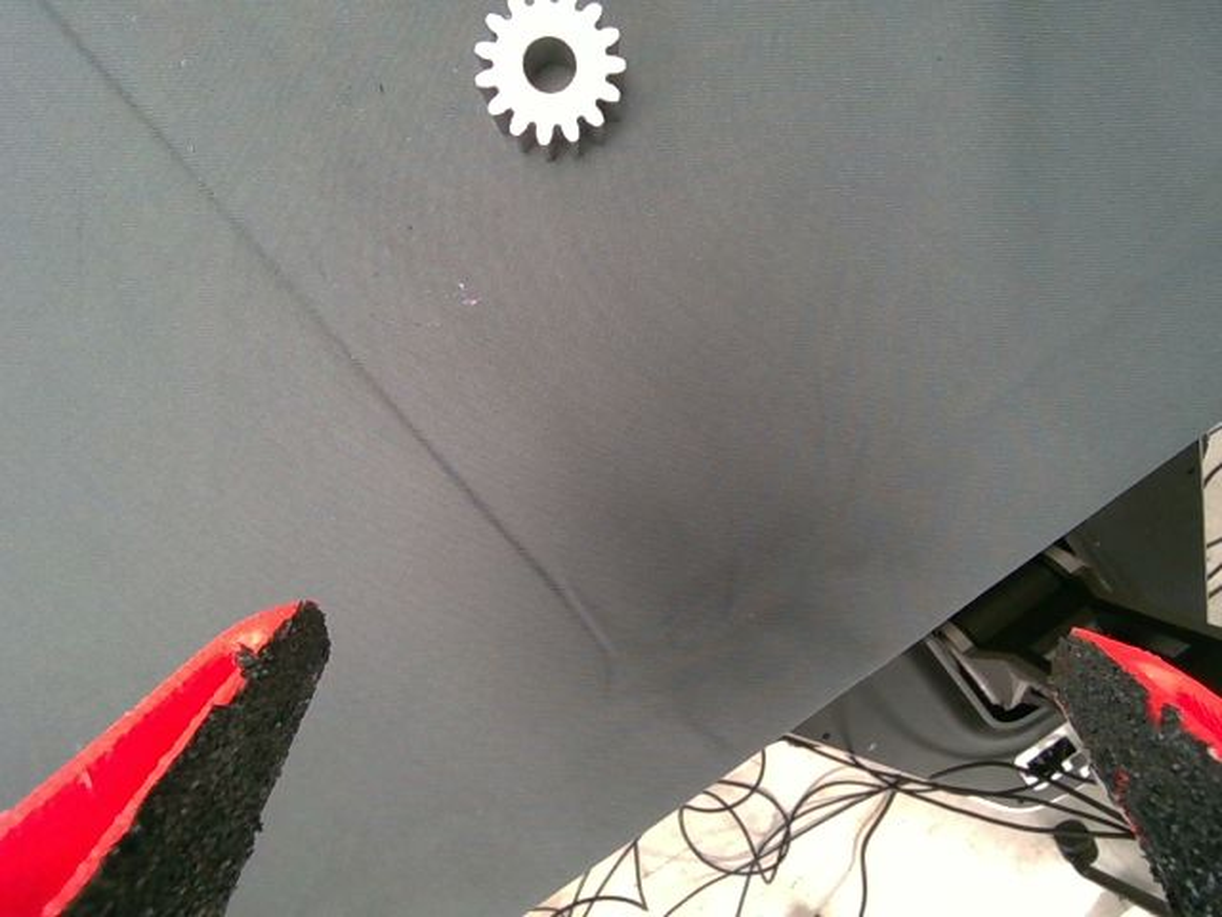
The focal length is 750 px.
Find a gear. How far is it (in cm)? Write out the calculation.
Position in the image: (548, 42)
Opposite edges: (476, 76), (619, 76)
Size in pixels = 619 - 476 = 143 px
Actual size ≈ 4.1 cm
Distance from the camera = focal length · actual size / size in pixels = 750 · 4.1 / 143 = 21.5 cm
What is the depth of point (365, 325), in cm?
24.0
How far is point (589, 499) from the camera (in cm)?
25.3
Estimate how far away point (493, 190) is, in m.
0.233
